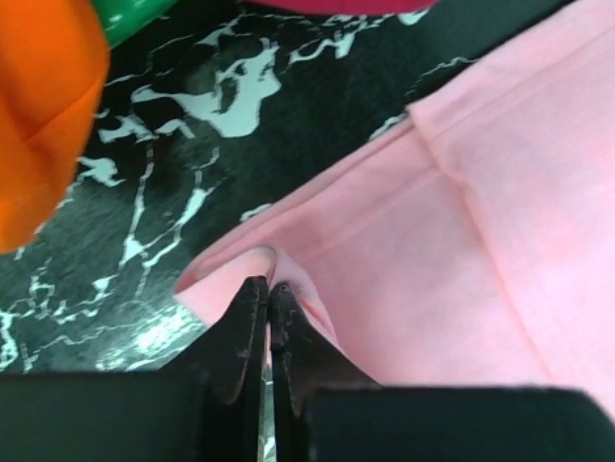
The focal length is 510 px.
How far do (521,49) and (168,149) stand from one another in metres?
0.145

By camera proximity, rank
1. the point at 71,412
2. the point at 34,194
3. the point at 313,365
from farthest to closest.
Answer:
the point at 34,194 → the point at 313,365 → the point at 71,412

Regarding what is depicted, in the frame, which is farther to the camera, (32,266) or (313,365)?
(32,266)

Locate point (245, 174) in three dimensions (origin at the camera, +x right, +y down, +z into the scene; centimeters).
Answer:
(-2.5, -2.3, 20.6)

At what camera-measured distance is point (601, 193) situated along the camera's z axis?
217mm

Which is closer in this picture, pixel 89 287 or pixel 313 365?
pixel 313 365

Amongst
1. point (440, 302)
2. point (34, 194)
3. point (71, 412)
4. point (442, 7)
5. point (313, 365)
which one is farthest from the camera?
point (440, 302)

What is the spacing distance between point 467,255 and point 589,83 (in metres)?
0.084

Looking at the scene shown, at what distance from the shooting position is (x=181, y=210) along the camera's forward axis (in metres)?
0.206

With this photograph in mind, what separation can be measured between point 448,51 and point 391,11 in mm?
61

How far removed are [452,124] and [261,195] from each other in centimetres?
8.1

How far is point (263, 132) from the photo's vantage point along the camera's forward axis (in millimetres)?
203

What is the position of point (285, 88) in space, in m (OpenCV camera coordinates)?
(-0.009, -0.056, 0.201)

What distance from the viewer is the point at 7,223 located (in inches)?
4.58

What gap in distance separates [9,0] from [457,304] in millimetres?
192

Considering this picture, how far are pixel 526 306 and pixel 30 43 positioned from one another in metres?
0.207

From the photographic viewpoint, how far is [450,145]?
0.207 meters

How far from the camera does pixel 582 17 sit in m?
0.205

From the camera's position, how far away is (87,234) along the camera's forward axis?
0.669 feet

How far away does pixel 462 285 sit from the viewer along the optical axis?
0.725 ft

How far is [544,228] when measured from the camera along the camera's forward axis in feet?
0.714

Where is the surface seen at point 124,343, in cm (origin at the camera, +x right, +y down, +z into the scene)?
(-7.8, 4.8, 21.4)

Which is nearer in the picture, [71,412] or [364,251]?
[71,412]
